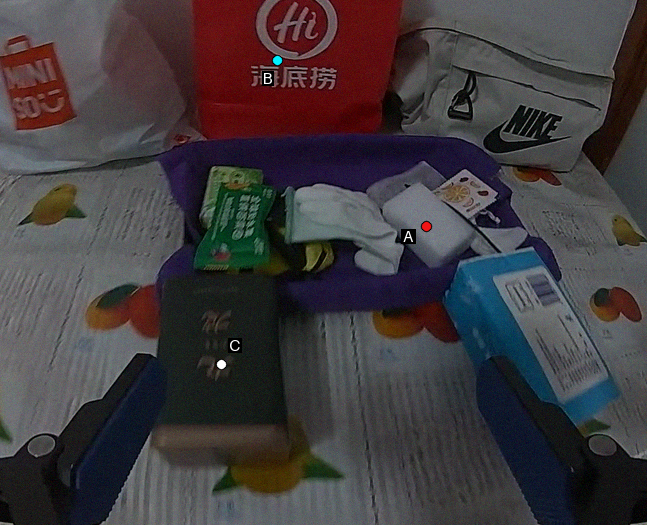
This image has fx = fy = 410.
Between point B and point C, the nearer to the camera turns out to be point C.
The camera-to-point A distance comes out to 371 mm.
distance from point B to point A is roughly 245 mm
